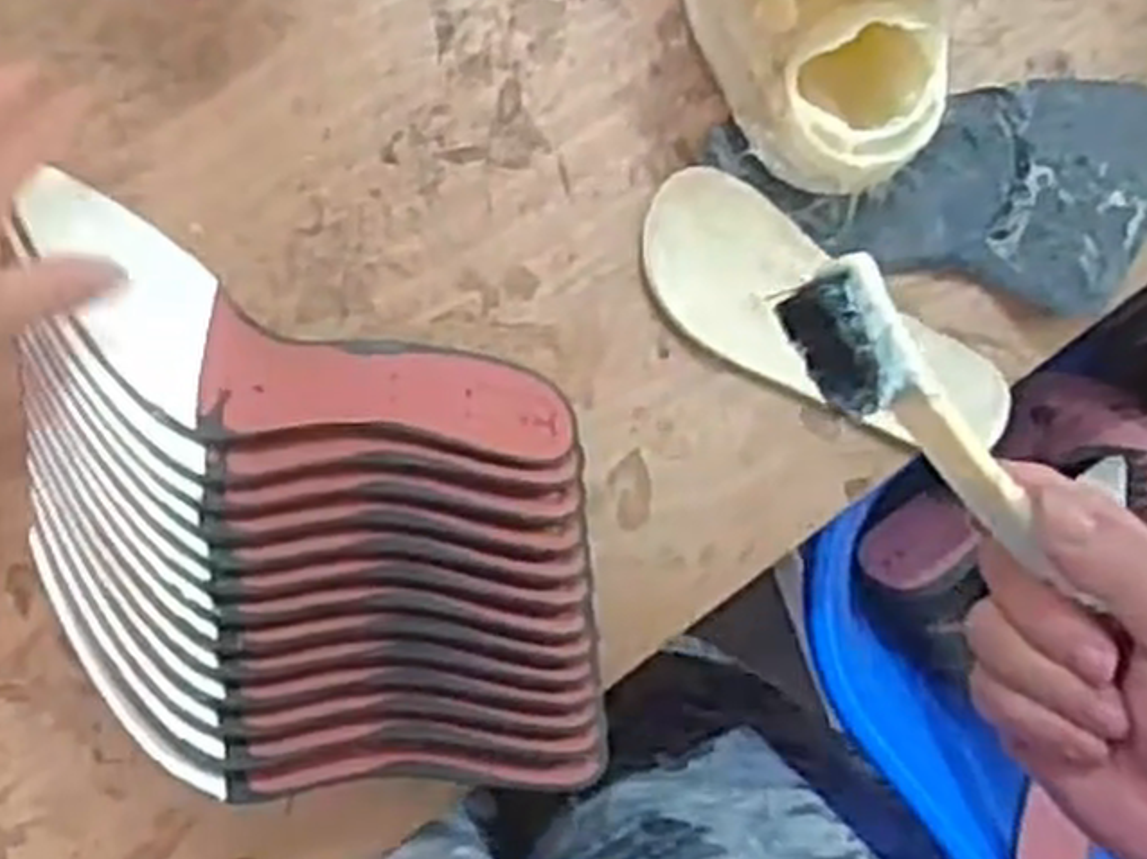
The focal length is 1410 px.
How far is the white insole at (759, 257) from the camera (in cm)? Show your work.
Edges: (654, 191), (996, 438)
Actual size ≈ 18.6 cm
Size in the image = √((996 − 654)² + (438 − 191)²) = 422 px
Depth = focal length × actual size / size in the image = 1410 × 18.6 / 422 = 62.1 cm
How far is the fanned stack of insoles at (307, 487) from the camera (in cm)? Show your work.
Edges: (42, 170), (592, 780)
Actual size ≈ 33.2 cm
Size in the image = √((592 − 42)² + (780 − 170)²) = 821 px
Depth = focal length × actual size / size in the image = 1410 × 33.2 / 821 = 57.0 cm
